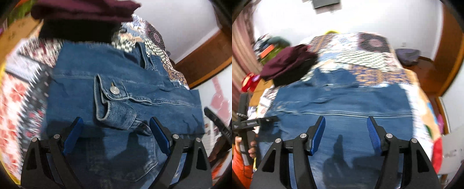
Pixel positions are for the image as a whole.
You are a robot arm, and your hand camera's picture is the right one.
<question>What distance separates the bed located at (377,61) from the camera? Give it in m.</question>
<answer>0.474m</answer>
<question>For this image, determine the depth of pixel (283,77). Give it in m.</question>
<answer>0.358m</answer>
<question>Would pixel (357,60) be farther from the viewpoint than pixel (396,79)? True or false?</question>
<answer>true</answer>
